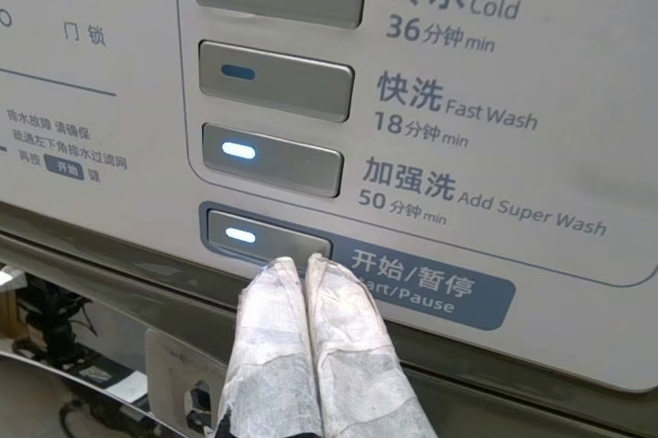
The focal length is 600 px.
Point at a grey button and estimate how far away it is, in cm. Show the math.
Location: (277, 161)
Edges: (202, 143), (340, 176)
Apparent size = sqrt((340 - 202)**2 + (176 - 143)**2) = 142 px
Actual size ~ 3.5 cm
Depth = focal length * actual size / apparent size = 600 * 3.5 / 142 = 14.8 cm
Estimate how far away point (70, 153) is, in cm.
16.6
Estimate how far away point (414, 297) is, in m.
0.15
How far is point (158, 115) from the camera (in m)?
0.15
